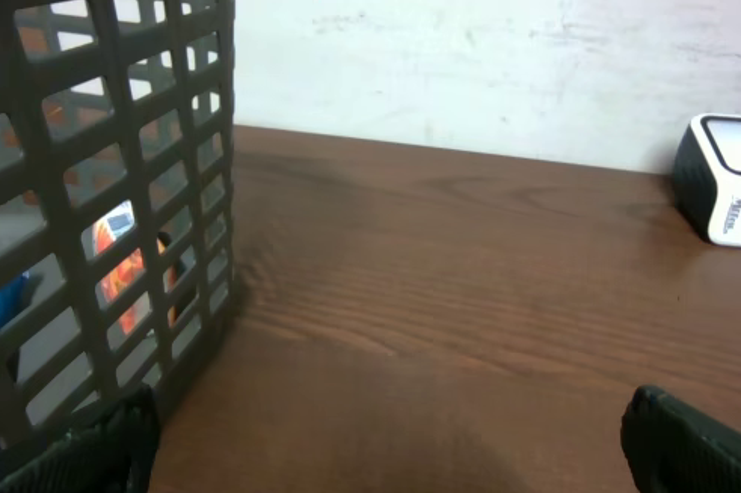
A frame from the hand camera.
To be level with the grey basket located at (68, 59), the gripper must still advance 0.079 m.
To line the gripper up with the grey basket located at (68, 59) in its own frame, it must move 0.057 m up.
